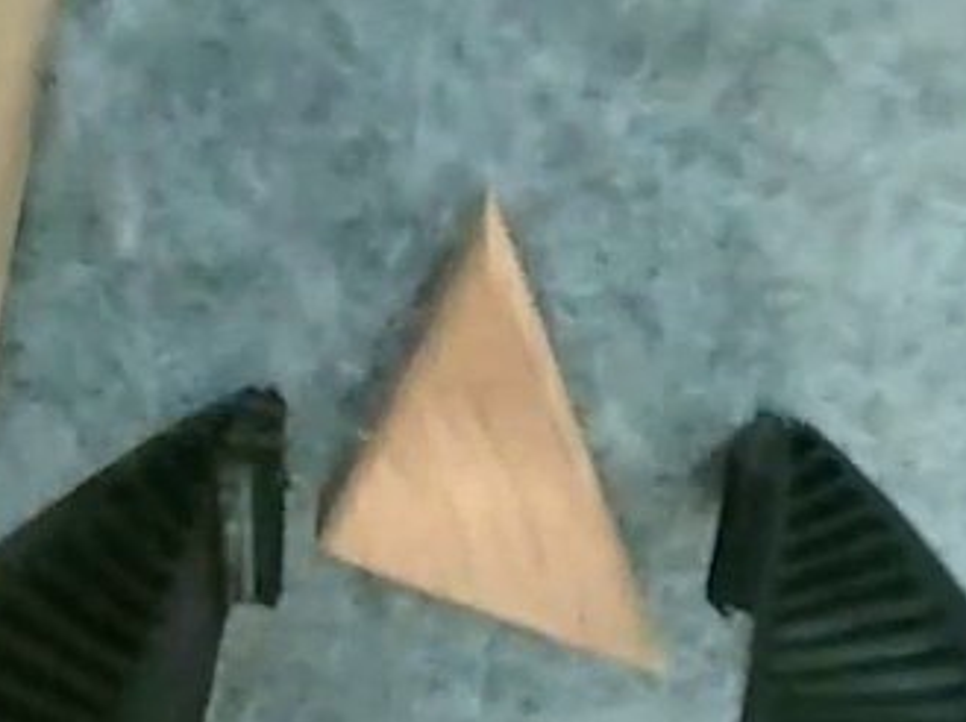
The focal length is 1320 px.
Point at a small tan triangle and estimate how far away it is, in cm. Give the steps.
Pixel: (468, 503)
Edge pixels: (324, 525), (580, 432)
Apparent size = sqrt((580 - 324)^2 + (525 - 432)^2) = 272 px
Physical size ≈ 2.3 cm
Distance = focal length * physical size / apparent size = 1320 * 2.3 / 272 = 11.2 cm
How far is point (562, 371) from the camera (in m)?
0.12
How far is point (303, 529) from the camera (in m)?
0.12
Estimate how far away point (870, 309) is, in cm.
11.2
